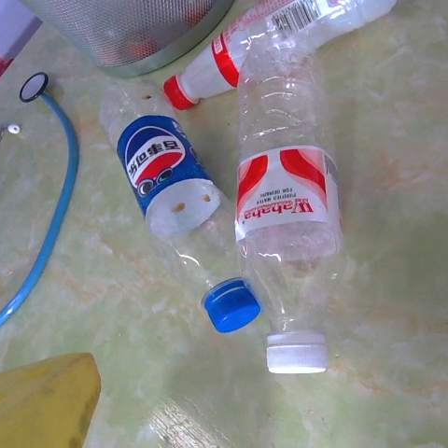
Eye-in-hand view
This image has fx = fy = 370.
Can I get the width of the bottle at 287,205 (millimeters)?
59 millimeters.
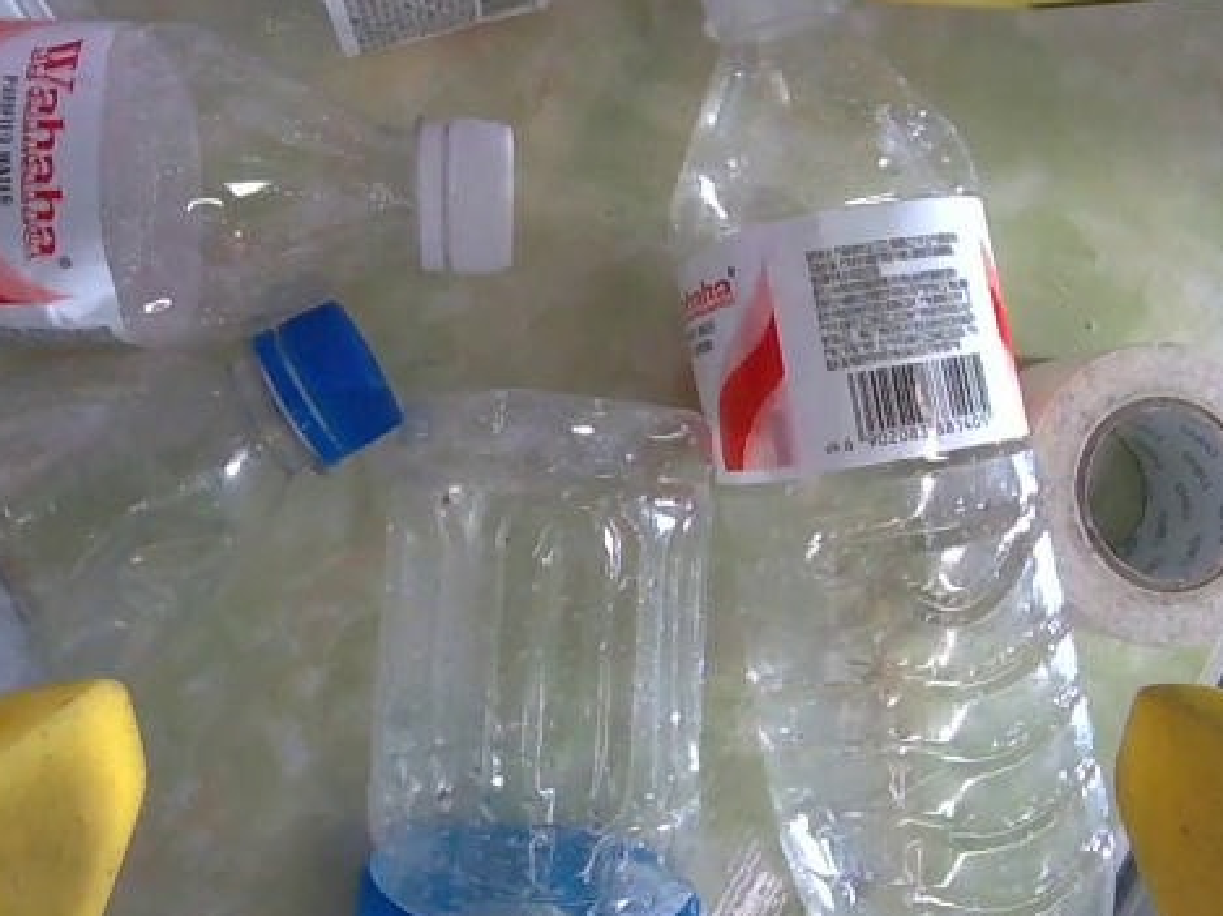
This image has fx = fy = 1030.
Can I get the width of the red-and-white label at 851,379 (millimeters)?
62 millimeters.
